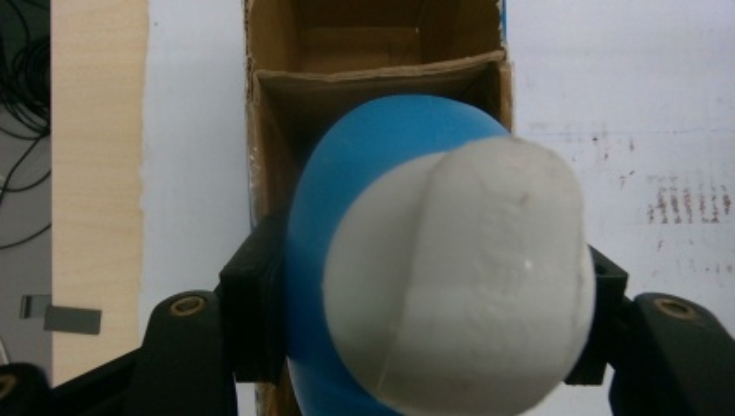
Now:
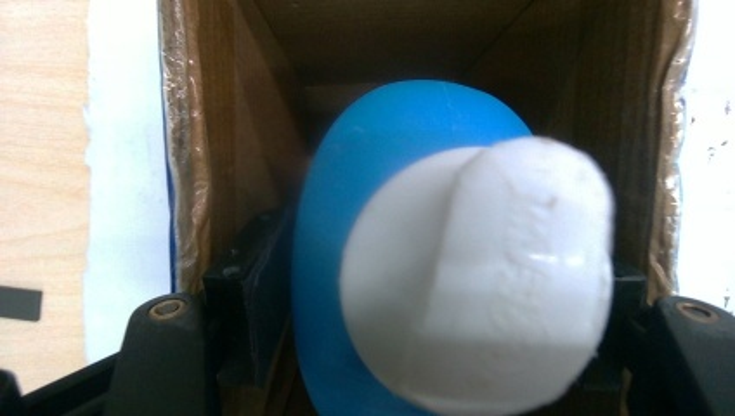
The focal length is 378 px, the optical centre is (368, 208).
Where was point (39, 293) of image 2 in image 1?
[98, 312]
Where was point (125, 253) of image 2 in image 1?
[170, 277]
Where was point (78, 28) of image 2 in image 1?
[133, 104]
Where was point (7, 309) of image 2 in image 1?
[74, 326]
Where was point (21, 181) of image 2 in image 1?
[86, 223]
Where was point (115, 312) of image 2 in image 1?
hidden
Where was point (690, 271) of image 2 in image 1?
hidden
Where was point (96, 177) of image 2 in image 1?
[147, 218]
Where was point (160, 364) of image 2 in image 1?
on the gripper
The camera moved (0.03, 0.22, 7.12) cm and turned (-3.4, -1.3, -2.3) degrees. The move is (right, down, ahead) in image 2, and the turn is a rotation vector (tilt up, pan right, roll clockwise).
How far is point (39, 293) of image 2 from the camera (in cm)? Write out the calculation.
In image 1: (98, 312)
Lens distortion: small
Corrected for the turn = (98, 312) rotated by (3.4, 1.3, 2.3) degrees = (111, 276)
Shift in x = 111 - 39 = 72 px
Pixels from centre = 111 - 368 = -257 px
Depth = (focal length * move right - pixels from centre * move ahead) / shift = (378 * 0.03 - (-257) * 7.12) / 72 = (11.34 - (-1829.84)) / 72 = 1841.18 / 72 = 25.6 cm
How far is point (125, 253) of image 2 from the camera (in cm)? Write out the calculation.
In image 1: (170, 277)
Lens distortion: small
Corrected for the turn = (170, 277) rotated by (3.4, 1.3, 2.3) degrees = (180, 246)
Shift in x = 180 - 125 = 55 px
Pixels from centre = 180 - 368 = -188 px
Depth = (focal length * move right - pixels from centre * move ahead) / shift = (378 * 0.03 - (-188) * 7.12) / 55 = (11.34 - (-1338.56)) / 55 = 1349.9 / 55 = 24.5 cm
